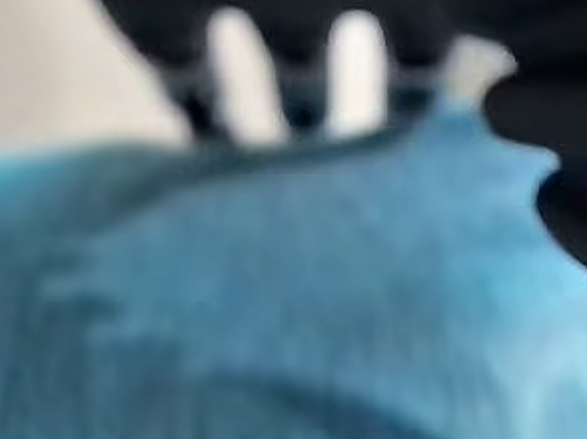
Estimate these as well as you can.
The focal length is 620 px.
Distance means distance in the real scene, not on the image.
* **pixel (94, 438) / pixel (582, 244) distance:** 7.7 cm
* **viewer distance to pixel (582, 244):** 7.3 cm
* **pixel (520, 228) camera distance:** 14.3 cm
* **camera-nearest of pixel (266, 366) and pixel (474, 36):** pixel (474, 36)
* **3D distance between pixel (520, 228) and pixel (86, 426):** 10.0 cm
